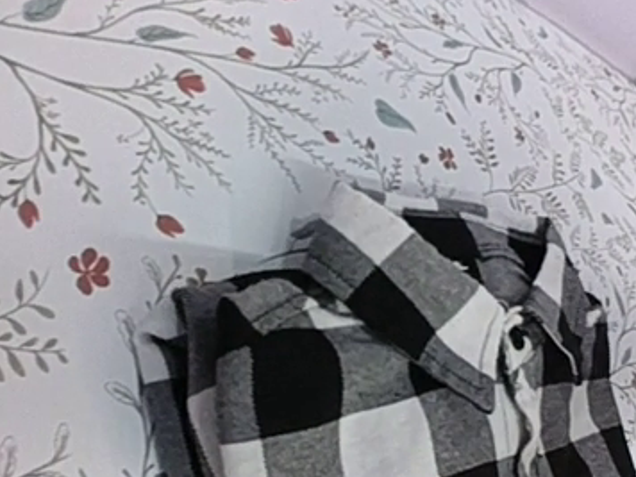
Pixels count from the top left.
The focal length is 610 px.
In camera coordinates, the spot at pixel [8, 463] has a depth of 16.8 centimetres.
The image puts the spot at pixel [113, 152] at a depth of 23.5 centimetres.
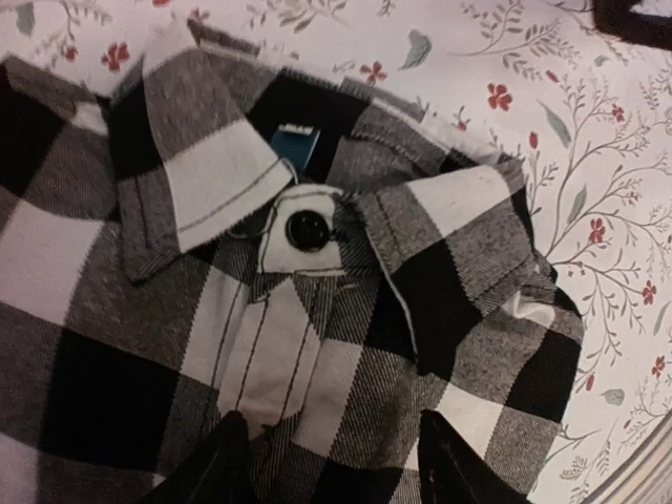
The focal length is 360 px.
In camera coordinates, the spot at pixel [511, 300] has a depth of 11.5 centimetres.
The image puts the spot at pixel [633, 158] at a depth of 17.5 centimetres.
